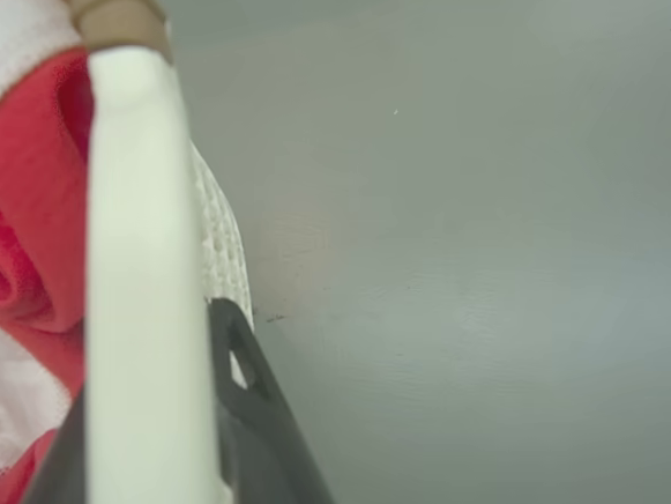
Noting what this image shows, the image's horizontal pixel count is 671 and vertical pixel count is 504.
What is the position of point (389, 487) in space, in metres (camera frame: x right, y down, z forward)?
(0.031, 0.136, 0.336)

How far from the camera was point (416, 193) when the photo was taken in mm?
383

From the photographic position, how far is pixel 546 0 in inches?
16.92

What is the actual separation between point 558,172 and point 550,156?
13 mm

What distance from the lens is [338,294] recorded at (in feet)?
1.138

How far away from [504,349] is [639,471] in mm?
85

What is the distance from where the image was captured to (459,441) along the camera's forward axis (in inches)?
13.41

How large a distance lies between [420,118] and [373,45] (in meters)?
0.067

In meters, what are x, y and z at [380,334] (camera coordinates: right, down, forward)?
(0.025, 0.049, 0.351)

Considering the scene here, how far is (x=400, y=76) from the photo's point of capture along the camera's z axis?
16.65 inches

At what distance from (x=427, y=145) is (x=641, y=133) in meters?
0.124

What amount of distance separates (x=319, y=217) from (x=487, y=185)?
0.372ft

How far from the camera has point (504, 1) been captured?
43.2cm

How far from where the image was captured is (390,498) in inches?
13.10

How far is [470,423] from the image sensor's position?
342 millimetres

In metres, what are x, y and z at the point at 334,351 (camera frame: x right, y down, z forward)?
(-0.001, 0.061, 0.356)

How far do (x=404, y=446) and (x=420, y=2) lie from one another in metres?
0.302

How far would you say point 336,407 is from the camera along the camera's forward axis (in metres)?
0.353
